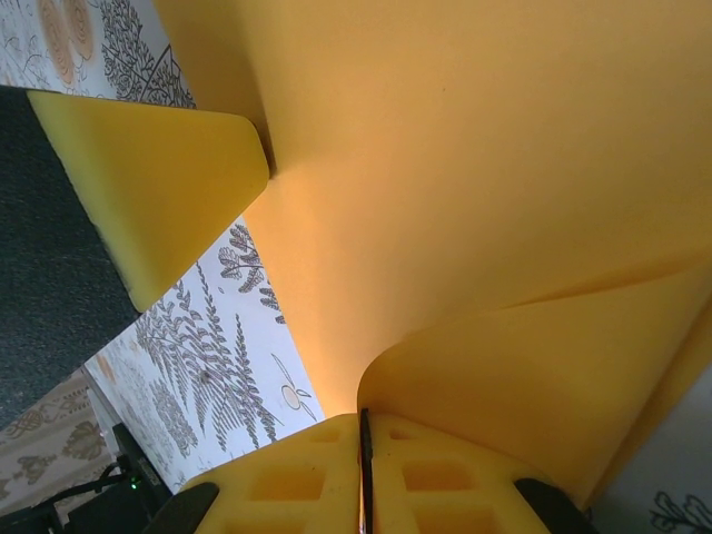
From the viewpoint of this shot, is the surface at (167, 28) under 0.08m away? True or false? false
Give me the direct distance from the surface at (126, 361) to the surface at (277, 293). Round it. The segment joining the surface at (126, 361) and the surface at (277, 293) has a length of 26cm.
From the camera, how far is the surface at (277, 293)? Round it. The surface at (277, 293) sits 11cm from the camera.
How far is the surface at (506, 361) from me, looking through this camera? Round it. The camera is separated from the surface at (506, 361) by 6cm.
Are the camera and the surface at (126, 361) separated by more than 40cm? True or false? false
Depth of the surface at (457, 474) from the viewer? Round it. The surface at (457, 474) sits 7cm from the camera.
